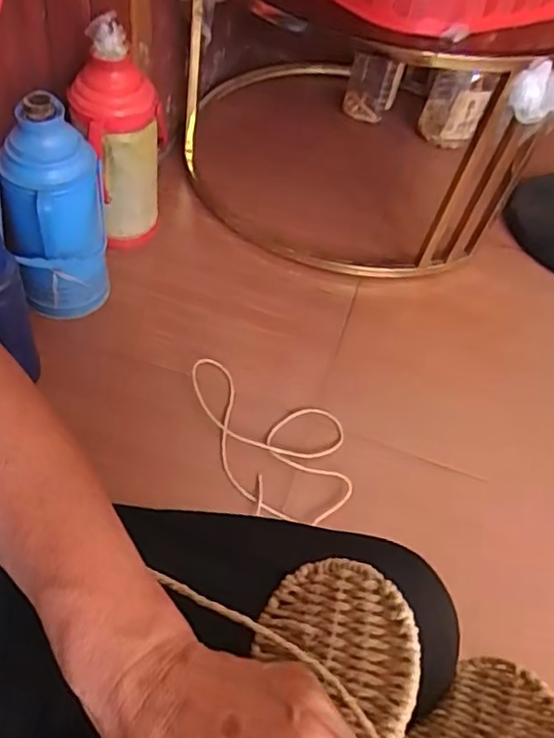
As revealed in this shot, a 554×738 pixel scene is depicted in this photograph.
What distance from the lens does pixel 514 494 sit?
103.5cm

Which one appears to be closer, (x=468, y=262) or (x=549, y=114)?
(x=549, y=114)

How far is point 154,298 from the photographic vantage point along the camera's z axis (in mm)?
1146

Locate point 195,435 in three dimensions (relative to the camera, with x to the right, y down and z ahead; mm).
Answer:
(-130, 105, 1009)

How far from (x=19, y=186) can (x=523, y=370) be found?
35.86 inches

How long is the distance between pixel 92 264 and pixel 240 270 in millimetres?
346

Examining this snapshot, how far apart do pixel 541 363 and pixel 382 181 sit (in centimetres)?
54.0

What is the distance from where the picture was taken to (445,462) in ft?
3.482

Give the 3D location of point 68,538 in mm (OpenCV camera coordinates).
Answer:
(-107, 87, 320)

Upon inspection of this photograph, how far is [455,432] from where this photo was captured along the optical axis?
1.096 meters

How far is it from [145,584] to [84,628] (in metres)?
0.040

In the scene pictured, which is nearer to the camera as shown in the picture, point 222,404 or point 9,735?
point 9,735

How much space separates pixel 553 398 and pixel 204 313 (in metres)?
0.626

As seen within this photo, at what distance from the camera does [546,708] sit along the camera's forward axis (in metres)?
0.419

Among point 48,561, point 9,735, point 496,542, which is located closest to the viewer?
point 48,561

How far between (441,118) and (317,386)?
84.1cm

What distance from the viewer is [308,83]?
1.617m

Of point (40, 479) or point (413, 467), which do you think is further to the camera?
point (413, 467)

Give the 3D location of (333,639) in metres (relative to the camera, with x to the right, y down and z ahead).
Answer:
(0.031, 0.153, 0.371)

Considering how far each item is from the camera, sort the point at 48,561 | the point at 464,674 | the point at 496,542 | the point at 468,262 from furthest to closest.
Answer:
the point at 468,262 → the point at 496,542 → the point at 464,674 → the point at 48,561

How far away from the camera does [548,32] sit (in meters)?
1.067

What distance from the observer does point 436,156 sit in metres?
1.550

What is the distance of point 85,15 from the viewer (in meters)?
0.977
